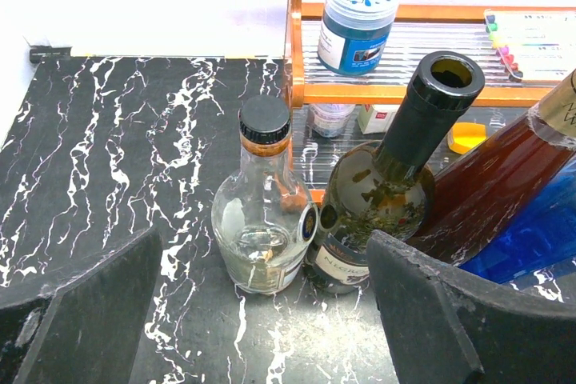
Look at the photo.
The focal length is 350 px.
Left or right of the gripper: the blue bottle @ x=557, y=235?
right
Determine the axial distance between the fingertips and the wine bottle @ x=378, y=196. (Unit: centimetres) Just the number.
6.0
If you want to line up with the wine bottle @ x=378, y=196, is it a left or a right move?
right
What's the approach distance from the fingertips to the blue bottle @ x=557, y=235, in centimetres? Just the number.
5.1
